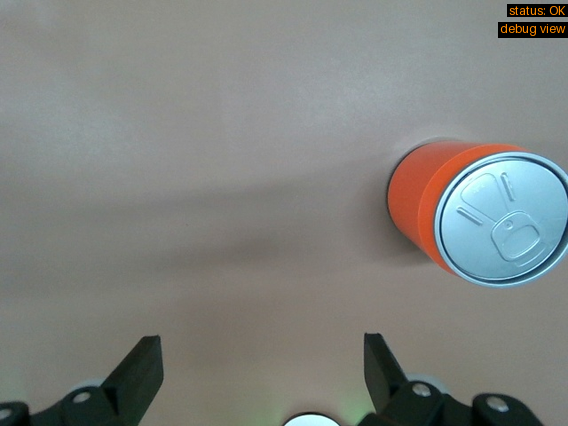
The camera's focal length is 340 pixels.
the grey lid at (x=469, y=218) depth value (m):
0.40
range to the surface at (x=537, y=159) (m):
0.38
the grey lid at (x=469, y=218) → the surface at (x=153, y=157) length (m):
0.51
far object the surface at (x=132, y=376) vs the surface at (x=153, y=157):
surface at (x=153, y=157)
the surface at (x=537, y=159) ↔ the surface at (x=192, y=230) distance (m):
0.53
